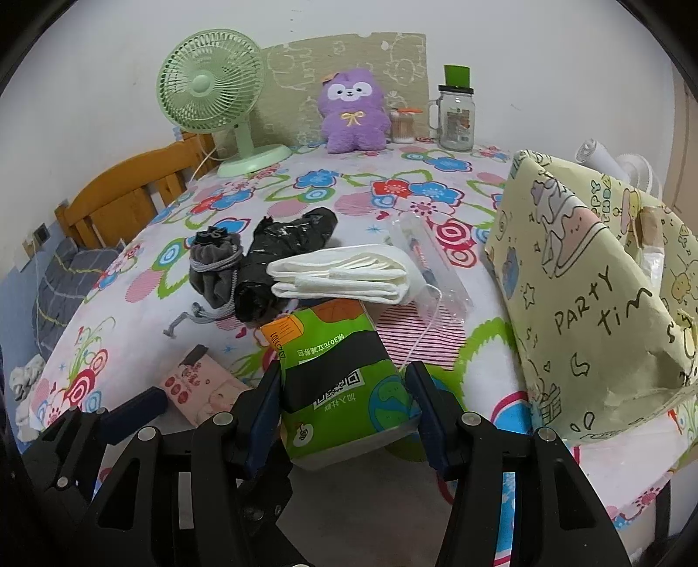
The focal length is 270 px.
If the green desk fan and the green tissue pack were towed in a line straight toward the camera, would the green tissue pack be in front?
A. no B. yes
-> B
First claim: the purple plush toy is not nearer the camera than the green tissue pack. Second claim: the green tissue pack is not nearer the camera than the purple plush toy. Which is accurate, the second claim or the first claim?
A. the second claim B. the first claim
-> B
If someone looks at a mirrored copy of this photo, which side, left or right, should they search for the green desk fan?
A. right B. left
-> A
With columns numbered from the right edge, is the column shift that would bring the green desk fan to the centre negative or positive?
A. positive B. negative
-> B
